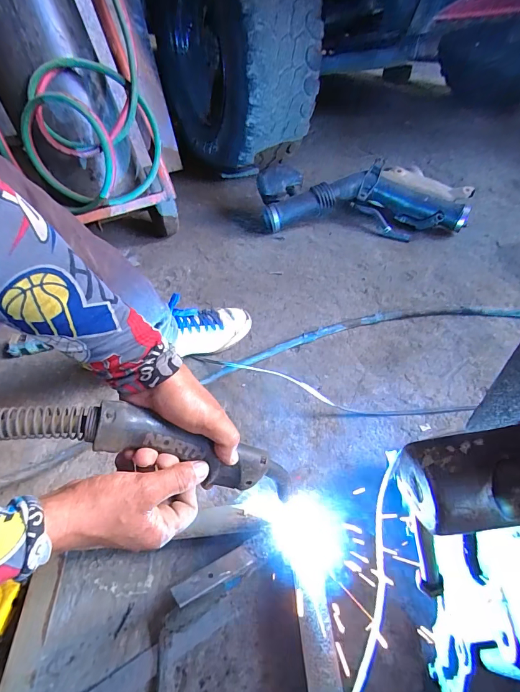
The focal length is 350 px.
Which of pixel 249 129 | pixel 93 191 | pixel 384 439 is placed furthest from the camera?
pixel 249 129

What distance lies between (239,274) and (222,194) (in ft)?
1.772

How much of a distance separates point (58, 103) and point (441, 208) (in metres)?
0.940

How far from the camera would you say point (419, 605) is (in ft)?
1.414

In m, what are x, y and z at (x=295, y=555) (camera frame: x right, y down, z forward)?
(0.045, 0.268, 0.452)

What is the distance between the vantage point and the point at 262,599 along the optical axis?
45.3 centimetres

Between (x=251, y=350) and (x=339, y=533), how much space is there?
38.6 cm

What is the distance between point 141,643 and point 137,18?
76.99 inches

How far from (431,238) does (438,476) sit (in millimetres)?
1021

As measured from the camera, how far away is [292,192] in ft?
3.456

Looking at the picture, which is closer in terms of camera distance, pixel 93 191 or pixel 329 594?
pixel 329 594

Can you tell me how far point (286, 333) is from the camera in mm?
758

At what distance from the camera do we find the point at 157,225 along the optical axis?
44.71 inches

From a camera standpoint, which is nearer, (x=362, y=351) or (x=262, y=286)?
(x=362, y=351)

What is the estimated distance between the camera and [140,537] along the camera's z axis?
0.295m

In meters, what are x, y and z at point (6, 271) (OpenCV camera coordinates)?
(-0.168, -0.050, 0.234)

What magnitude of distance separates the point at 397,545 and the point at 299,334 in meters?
0.423

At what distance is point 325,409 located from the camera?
638 millimetres

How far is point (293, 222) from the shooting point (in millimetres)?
1051

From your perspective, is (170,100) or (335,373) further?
(170,100)

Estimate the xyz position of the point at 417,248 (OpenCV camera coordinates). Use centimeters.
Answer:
(42.6, -26.3, 95.4)

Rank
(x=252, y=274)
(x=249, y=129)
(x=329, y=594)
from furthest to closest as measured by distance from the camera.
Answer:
(x=249, y=129) > (x=252, y=274) > (x=329, y=594)

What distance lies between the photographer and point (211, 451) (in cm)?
34.1
